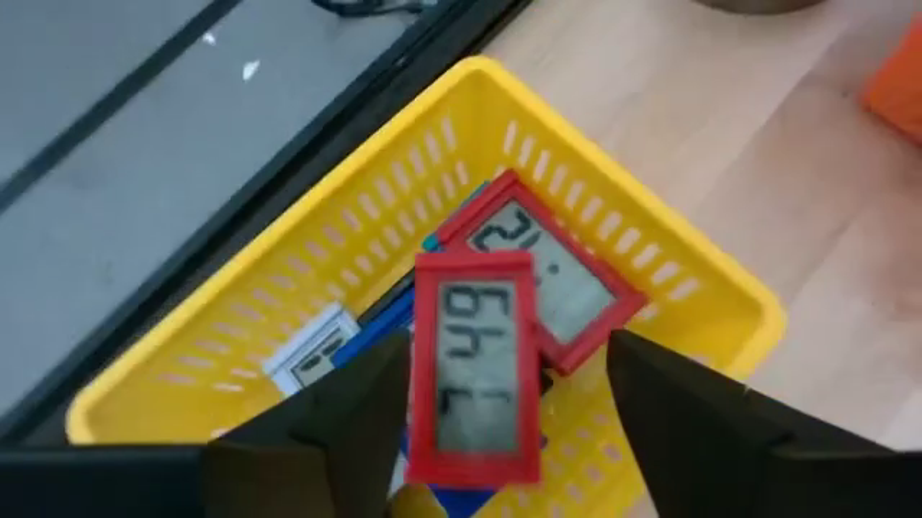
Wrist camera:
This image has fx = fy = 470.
(1) how much to nudge the hand left or right for the yellow tray at (x=466, y=135)
Answer in a sentence.
Solution: In the left-right direction, the yellow tray at (x=466, y=135) is displaced from the claw by 1.0 centimeters left.
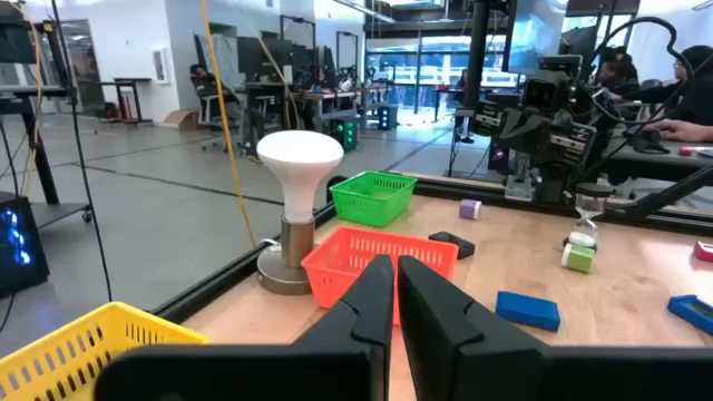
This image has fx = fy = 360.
(2) how much to nudge the hand left or right for the yellow slatted plastic tray at (x=50, y=369)
Answer in a sentence.
Solution: In the left-right direction, the yellow slatted plastic tray at (x=50, y=369) is displaced from the claw by 24.0 centimeters left.
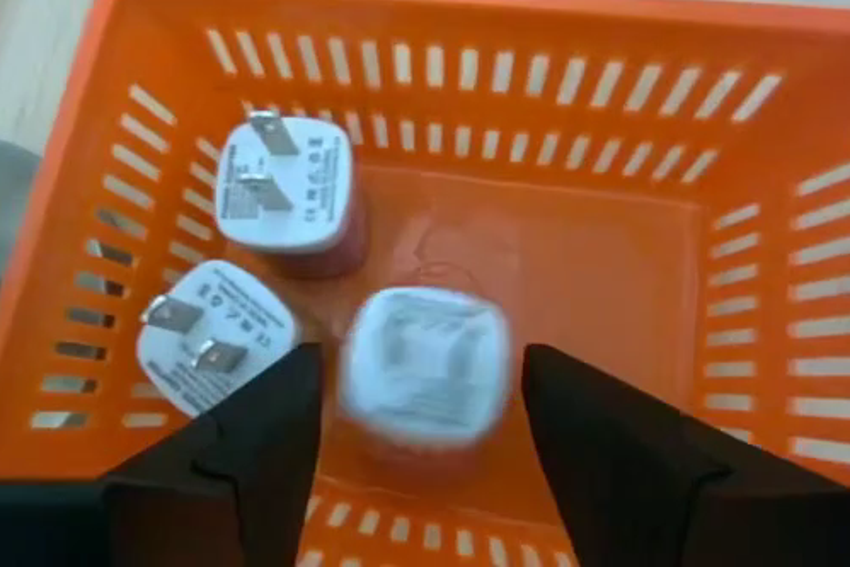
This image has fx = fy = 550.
(3) how much to nudge the hand left or right for the orange tray at (x=632, y=152)
Answer in a sentence.
Solution: In the left-right direction, the orange tray at (x=632, y=152) is displaced from the claw by 4.9 centimeters right.
